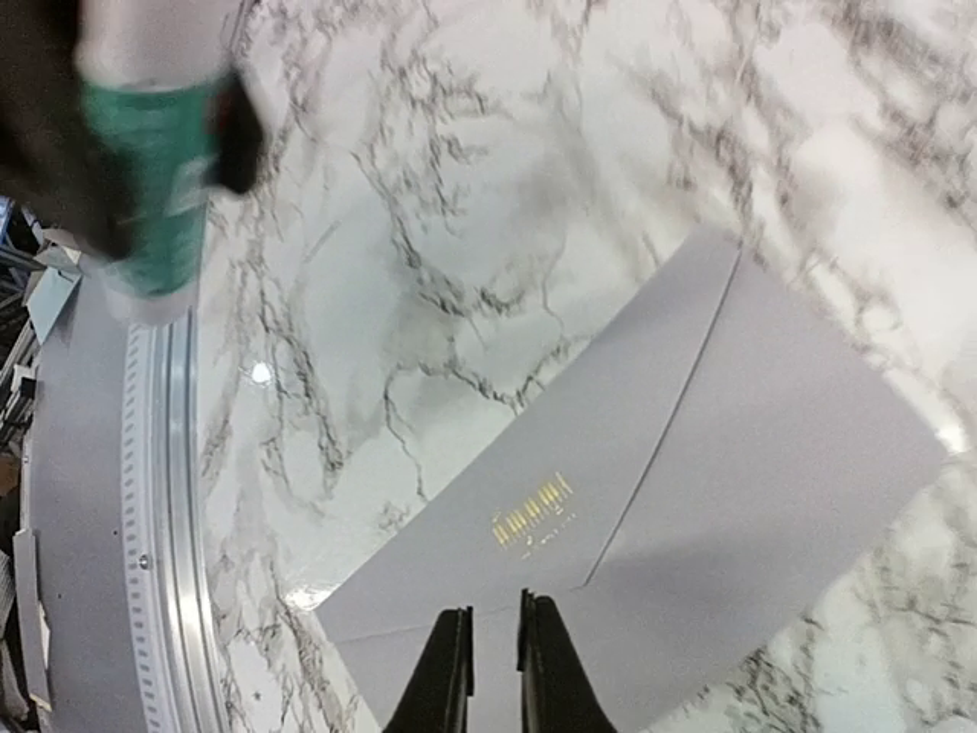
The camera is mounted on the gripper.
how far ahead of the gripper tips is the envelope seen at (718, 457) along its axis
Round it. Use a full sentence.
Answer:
For the fingertips to be even with the envelope, the arm must advance 6 centimeters.
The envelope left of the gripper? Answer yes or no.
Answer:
no
